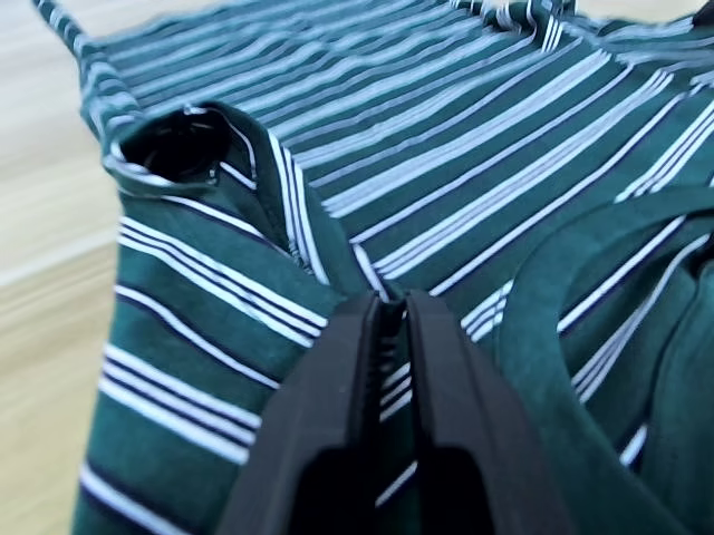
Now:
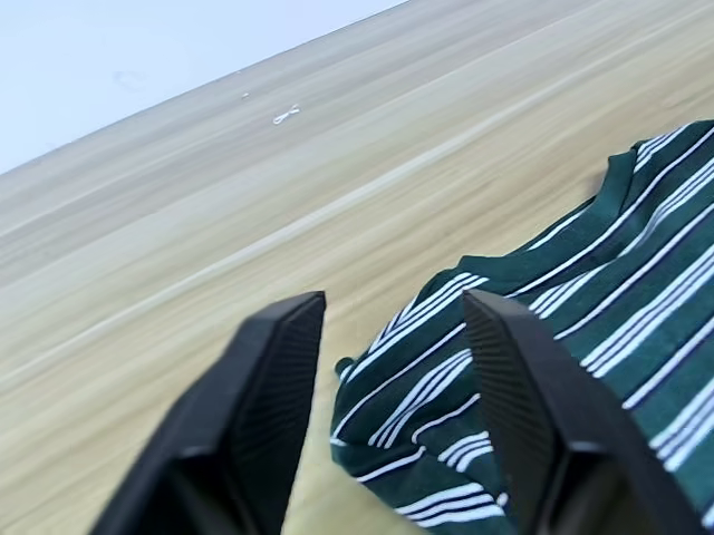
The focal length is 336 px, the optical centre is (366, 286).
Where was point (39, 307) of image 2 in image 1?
out of view
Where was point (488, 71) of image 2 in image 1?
out of view
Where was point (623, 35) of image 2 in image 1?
out of view
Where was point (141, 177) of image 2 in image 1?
out of view
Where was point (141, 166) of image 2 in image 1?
out of view
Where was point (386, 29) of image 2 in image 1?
out of view
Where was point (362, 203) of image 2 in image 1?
out of view
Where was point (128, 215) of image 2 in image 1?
out of view
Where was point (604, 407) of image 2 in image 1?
on the gripper
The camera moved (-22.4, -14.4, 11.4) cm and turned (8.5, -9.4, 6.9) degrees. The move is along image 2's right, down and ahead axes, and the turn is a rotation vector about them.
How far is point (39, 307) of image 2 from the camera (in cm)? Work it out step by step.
Match in image 1: out of view, so can't triangulate
Depth by eye ≈ 27.9 cm
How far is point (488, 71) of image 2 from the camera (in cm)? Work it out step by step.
Match in image 1: out of view, so can't triangulate
Depth by eye ≈ 37.6 cm
